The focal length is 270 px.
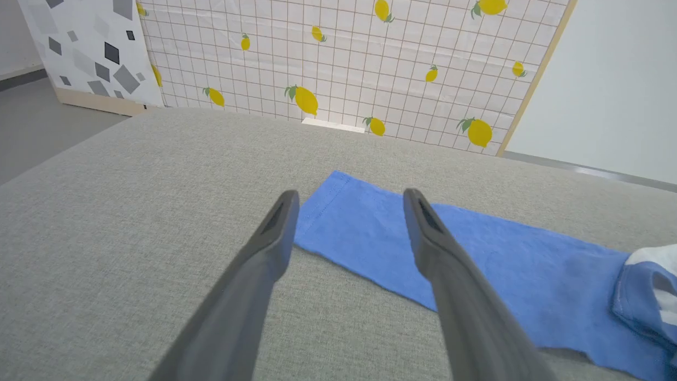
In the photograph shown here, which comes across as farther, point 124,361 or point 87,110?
point 87,110

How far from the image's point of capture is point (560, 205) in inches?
12.09

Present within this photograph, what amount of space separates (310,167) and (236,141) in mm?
115

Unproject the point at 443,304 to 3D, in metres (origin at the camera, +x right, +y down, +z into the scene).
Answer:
(0.029, 0.032, 0.074)

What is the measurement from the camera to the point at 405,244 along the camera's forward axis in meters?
0.235

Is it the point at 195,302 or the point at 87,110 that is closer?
the point at 195,302

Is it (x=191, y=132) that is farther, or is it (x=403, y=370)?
(x=191, y=132)

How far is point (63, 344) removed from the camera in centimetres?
15.7

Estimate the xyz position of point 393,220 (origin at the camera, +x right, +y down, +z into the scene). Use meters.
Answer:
(0.052, 0.028, 0.257)

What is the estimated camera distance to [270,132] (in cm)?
38.8

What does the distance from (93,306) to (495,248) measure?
1.018ft

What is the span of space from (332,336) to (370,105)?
808 millimetres

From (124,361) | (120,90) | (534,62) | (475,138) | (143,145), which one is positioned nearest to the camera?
(124,361)

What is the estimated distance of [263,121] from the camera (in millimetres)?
425

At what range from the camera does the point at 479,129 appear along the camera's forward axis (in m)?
0.858

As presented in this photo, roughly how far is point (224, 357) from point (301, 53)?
896mm

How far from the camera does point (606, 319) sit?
192mm

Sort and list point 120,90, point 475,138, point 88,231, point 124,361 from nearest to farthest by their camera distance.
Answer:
point 124,361 → point 88,231 → point 475,138 → point 120,90

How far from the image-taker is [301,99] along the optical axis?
0.910 meters

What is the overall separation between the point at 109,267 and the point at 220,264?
82 millimetres

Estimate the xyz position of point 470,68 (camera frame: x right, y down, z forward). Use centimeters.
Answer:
(38.3, -35.6, 75.7)

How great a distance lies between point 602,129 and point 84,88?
79.72 inches

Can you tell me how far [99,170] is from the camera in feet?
0.949
